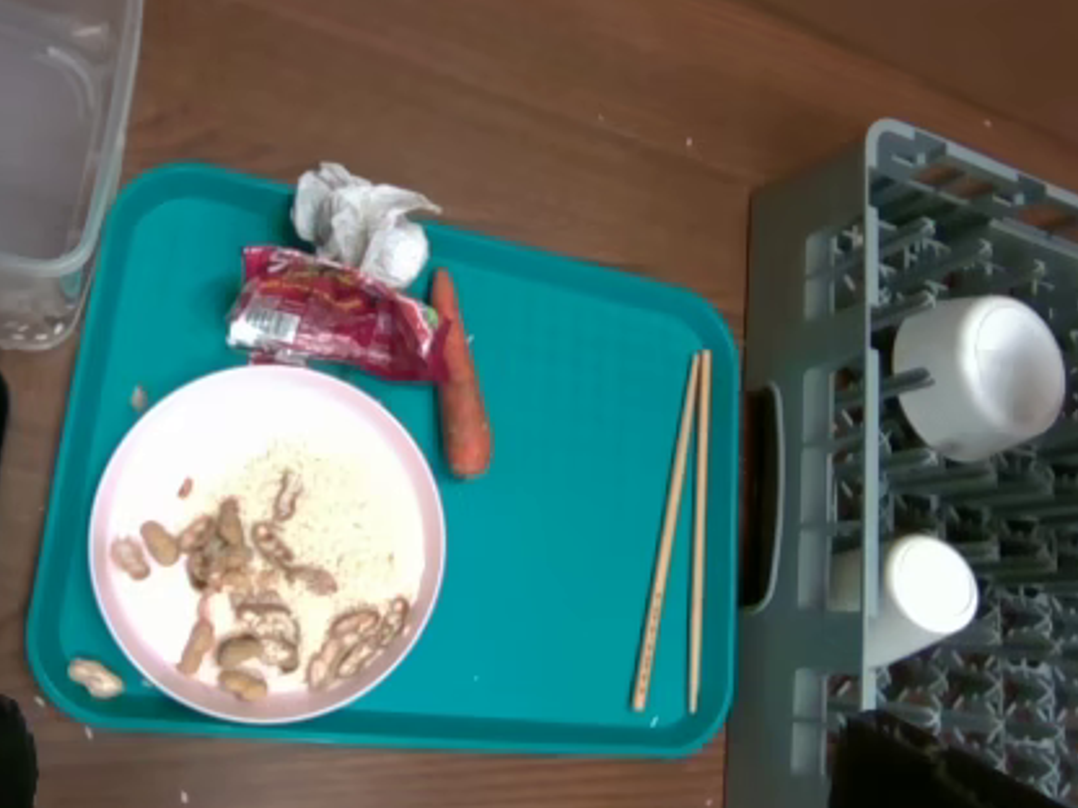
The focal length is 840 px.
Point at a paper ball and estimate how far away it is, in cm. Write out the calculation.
Position in the image: (358, 221)
Edges: (294, 198), (428, 247)
Apparent size = sqrt((428 - 294)^2 + (247 - 198)^2) = 143 px
Actual size: about 8.0 cm
Distance = focal length * actual size / apparent size = 840 * 8.0 / 143 = 47.0 cm
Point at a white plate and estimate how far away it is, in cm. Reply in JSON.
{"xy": [187, 444], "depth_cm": 44.4}
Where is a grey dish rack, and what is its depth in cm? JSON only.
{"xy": [1055, 703], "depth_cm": 63.0}
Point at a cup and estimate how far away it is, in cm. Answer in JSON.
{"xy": [931, 591], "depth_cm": 47.4}
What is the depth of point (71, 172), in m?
0.457
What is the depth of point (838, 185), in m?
0.553
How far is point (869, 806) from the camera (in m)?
0.088
